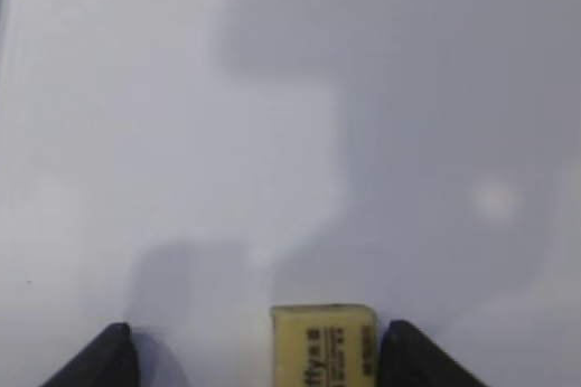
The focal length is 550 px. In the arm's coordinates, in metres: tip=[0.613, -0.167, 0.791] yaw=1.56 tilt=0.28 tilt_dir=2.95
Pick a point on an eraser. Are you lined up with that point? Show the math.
Eraser: pixel (325, 383)
Where the gripper would land: (253, 331)
Error right in the picture ≈ 0.014 m
Error up in the picture ≈ -0.006 m
Picture right, in the arm's axes = (cos(yaw), sin(yaw)) = (cos(1.56), sin(1.56)) = (0.011, 1.000)
Picture up, in the arm's axes = (-sin(yaw), cos(yaw)) = (-1.000, 0.011)
Move = error right · picture right + error up · picture up = 0.014 · (0.011, 1.000) + (-0.006) · (-1.000, 0.011) = (0.006, 0.014) m
New position = tip + move = (0.613, -0.167) + (0.006, 0.014) = (0.619, -0.153) m
Distance to move = √(0.006² + 0.014²) = 0.015 m
Lined up (within 0.02 m)? 0.015 < 0.02, so yes
